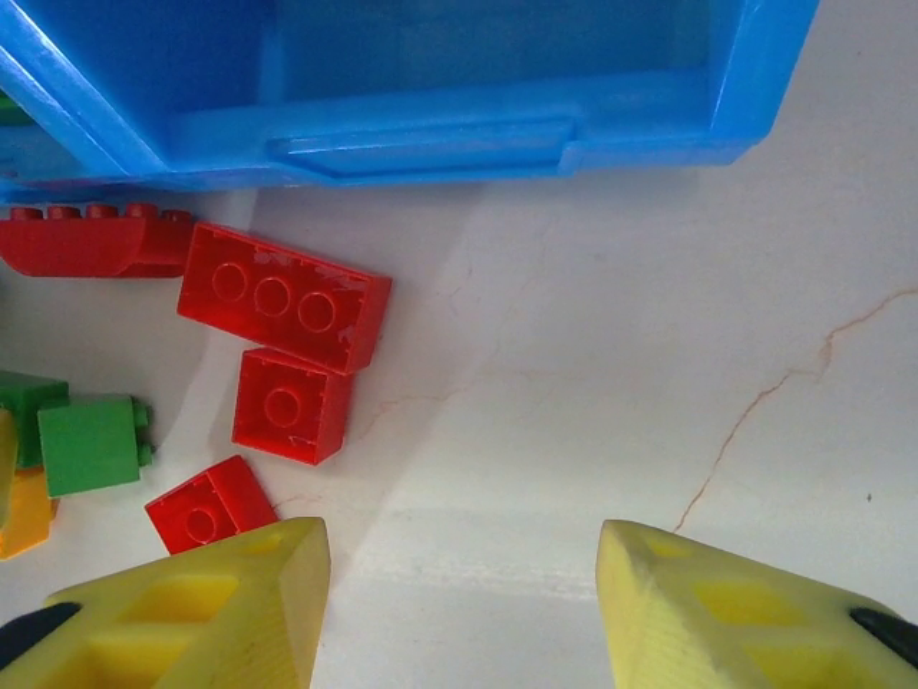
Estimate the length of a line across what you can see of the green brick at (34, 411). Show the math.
Real span ≈ 3.5 cm
Opposite edges: (34, 376), (34, 465)
Apparent span = 465 - 376 = 89 px
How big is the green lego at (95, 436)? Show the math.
Real span ≈ 3.3 cm
Opposite edges: (89, 397), (103, 487)
Apparent span = √((103 - 89)² + (487 - 397)²) = 91 px
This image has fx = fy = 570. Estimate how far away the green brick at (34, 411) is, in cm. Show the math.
Depth = focal length · real span / apparent span = 570 · 3.5 / 89 = 22.4 cm
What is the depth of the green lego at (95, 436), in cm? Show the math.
Depth = focal length · real span / apparent span = 570 · 3.3 / 91 = 20.7 cm
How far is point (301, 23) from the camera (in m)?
0.186
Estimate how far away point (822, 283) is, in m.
0.162
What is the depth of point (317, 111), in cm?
13.3
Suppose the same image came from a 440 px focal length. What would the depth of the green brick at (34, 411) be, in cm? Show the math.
Depth = focal length · real span / apparent span = 440 · 3.5 / 89 = 17.3 cm
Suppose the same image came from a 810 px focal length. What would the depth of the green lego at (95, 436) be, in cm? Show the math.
Depth = focal length · real span / apparent span = 810 · 3.3 / 91 = 29.4 cm
